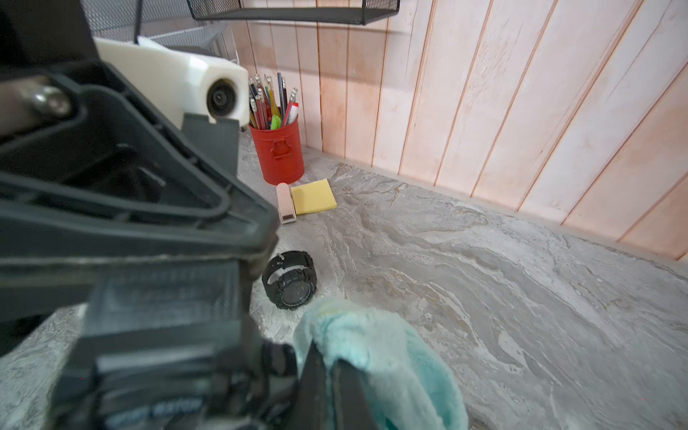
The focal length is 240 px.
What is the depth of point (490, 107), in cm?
38.3
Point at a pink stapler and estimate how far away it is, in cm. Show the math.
Location: (286, 208)
Edges: (282, 183), (289, 222)
Apparent span = √((289 − 282)² + (222 − 183)²) = 40 px
Actual span ≈ 7.0 cm
Distance from the camera = focal length × actual span ÷ apparent span = 240 × 7.0 ÷ 40 = 42.0 cm
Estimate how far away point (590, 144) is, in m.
0.341
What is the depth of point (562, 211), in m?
0.399
